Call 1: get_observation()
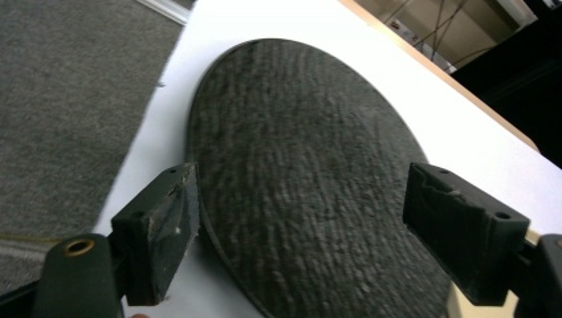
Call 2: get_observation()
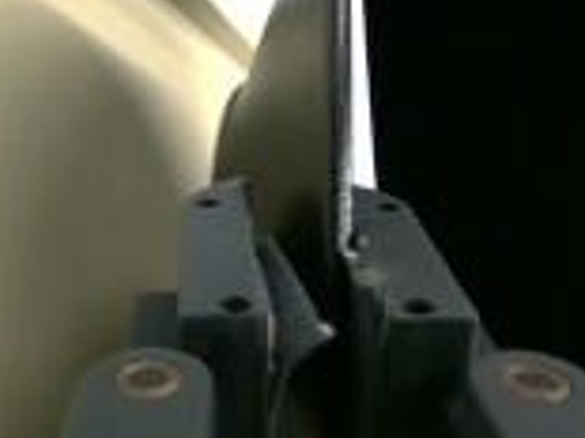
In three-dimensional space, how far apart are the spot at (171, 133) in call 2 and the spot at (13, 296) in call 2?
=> about 9.8 centimeters
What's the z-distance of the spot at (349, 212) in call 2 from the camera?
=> about 10.4 centimeters
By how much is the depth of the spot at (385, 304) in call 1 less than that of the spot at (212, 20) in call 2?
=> 11.9 centimeters
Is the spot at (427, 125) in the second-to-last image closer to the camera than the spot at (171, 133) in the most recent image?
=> no
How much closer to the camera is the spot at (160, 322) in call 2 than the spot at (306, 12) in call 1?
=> 19.5 centimeters
